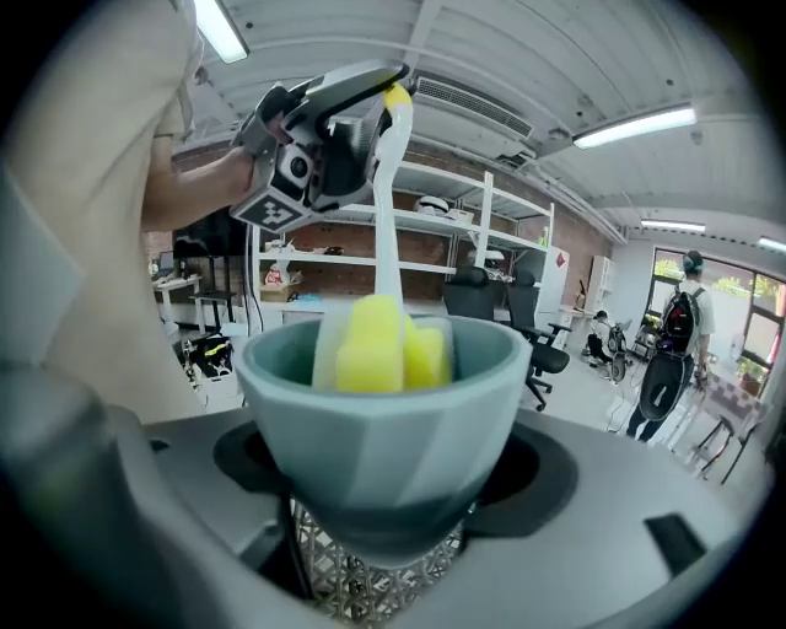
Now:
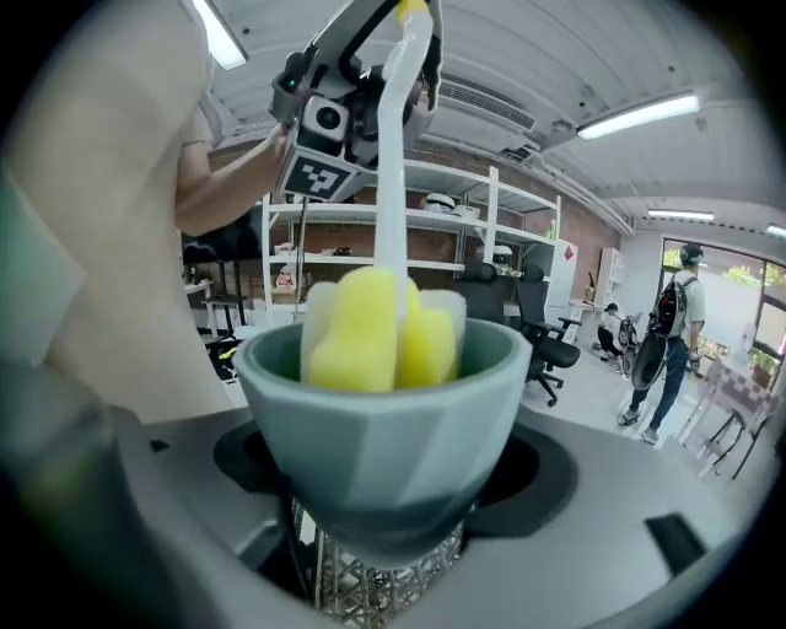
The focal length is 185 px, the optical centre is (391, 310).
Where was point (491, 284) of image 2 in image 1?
[482, 288]
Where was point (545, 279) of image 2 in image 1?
[536, 285]
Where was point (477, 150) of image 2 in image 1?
[473, 155]
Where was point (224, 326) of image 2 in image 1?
[211, 322]
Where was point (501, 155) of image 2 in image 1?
[497, 161]
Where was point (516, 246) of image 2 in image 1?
[508, 251]
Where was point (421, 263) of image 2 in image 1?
[414, 265]
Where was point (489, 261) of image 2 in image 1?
[481, 265]
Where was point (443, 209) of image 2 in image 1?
[437, 212]
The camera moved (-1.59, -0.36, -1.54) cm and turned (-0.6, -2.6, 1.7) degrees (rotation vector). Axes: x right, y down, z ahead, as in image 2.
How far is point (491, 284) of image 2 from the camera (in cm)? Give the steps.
Match in image 1: (482, 288)
Lens distortion: small
Corrected for the turn = (482, 288) rotated by (0.6, 2.6, -1.7) degrees = (492, 283)
Shift in x = 492 - 491 = 1 px, too small to triangulate
Depth by eye: about 158.1 cm
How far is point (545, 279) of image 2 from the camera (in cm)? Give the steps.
Match in image 1: (536, 285)
Lens distortion: too large to triangulate
Depth by eye: about 177.6 cm
